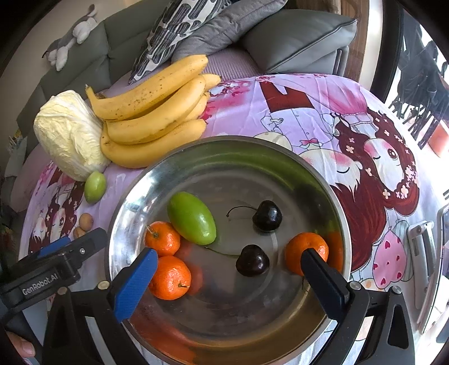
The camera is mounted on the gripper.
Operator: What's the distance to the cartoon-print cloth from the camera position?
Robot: around 21.5 cm
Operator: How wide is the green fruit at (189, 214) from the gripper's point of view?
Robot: around 3.5 cm
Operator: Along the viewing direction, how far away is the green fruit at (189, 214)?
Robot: around 14.8 cm
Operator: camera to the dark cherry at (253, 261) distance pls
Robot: around 13.5 cm
